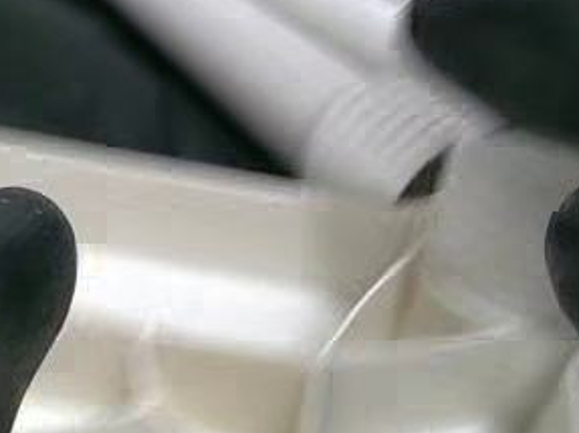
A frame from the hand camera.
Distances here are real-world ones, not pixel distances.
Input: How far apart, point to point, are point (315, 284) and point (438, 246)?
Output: About 0.030 meters, straight-line.
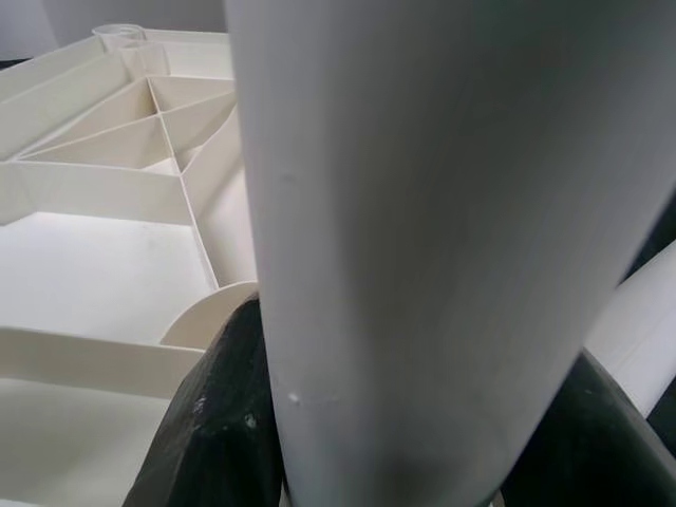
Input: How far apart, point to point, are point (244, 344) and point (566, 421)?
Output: About 0.046 meters, straight-line.
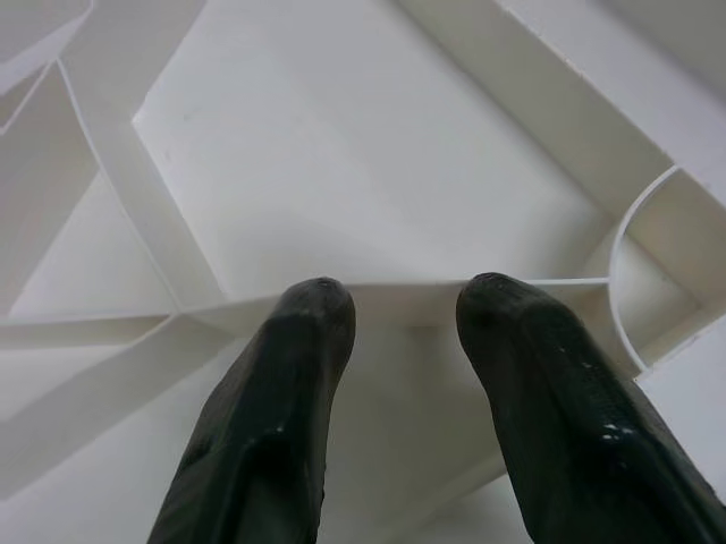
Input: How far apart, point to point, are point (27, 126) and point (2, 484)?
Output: About 0.104 meters, straight-line.
